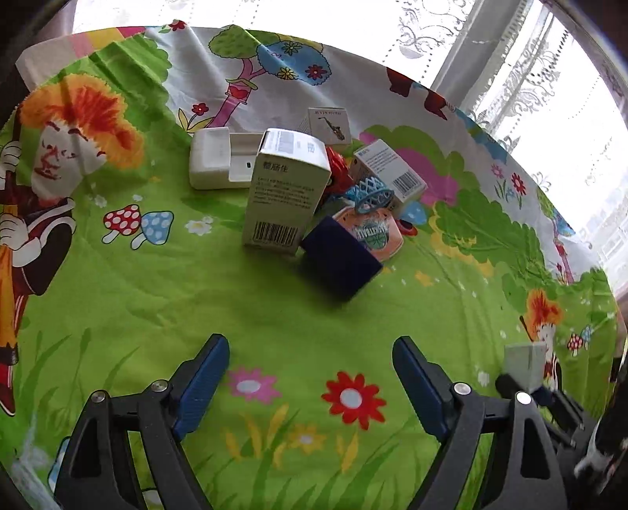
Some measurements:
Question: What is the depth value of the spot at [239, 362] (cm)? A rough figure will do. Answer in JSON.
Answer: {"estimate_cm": 12}

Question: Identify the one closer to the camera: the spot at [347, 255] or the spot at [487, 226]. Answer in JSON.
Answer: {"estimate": "spot at [347, 255]"}

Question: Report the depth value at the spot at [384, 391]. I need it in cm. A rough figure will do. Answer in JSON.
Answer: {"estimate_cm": 13}

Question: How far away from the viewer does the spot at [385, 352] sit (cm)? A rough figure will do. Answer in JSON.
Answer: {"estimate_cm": 15}

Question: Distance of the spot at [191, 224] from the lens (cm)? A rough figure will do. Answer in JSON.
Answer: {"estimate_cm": 16}

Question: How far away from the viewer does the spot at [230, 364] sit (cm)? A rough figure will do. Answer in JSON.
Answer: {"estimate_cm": 11}

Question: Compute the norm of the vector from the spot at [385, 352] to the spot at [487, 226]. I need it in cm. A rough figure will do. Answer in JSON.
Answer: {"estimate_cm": 26}

